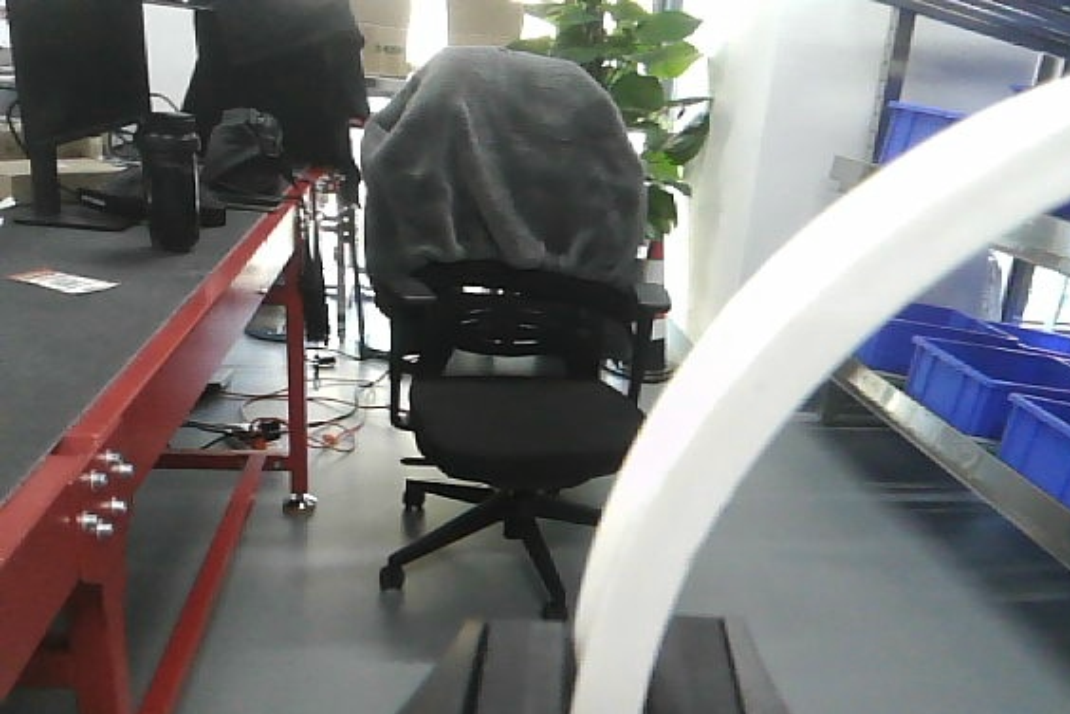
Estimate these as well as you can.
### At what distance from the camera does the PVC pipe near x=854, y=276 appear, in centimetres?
7.7

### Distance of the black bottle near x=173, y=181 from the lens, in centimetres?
146.1

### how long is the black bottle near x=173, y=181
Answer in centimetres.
20.9

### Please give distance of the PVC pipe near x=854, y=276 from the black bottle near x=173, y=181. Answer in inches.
61.8

